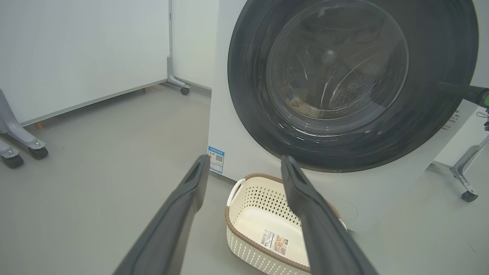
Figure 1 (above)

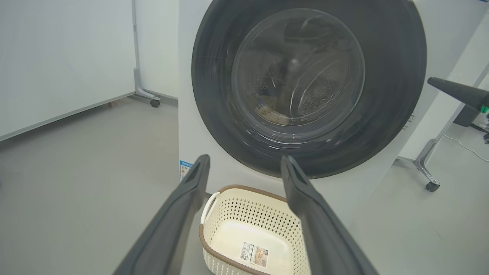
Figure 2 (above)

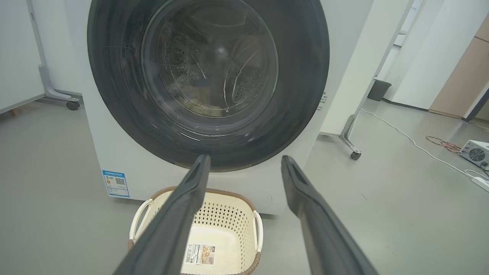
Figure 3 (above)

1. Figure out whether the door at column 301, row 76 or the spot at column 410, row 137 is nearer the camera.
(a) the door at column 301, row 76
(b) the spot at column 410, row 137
(a) the door at column 301, row 76
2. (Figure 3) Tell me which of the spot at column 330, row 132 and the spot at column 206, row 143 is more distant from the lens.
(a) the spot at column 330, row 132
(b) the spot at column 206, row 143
(a) the spot at column 330, row 132
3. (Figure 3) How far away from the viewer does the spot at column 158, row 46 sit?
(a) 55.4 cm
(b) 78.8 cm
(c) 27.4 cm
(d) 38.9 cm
(d) 38.9 cm
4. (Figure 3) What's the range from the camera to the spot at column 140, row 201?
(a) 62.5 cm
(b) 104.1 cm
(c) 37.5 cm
(a) 62.5 cm
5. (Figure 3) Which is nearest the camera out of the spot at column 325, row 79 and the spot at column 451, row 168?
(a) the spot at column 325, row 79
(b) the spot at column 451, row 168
(a) the spot at column 325, row 79
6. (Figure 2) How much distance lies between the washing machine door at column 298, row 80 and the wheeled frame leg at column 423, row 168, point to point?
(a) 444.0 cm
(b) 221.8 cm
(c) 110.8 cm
(c) 110.8 cm
